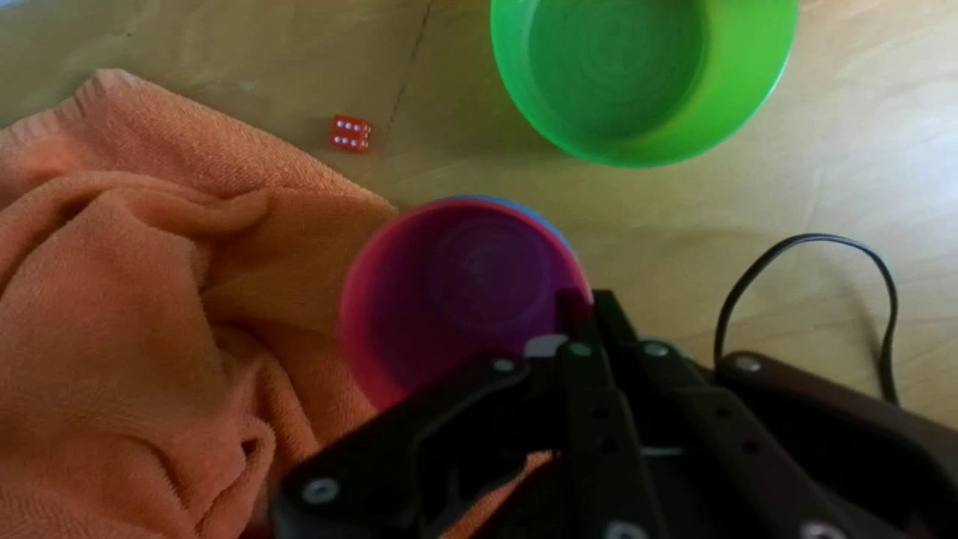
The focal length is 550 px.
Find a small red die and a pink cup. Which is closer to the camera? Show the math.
Small red die: pixel (351, 133), depth ≈ 25.8 cm
Pink cup: pixel (404, 299), depth ≈ 20.3 cm
Comparison: 20.3 < 25.8
Answer: pink cup
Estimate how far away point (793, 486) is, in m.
0.08
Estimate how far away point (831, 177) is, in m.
0.27
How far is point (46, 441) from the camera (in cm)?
18.0
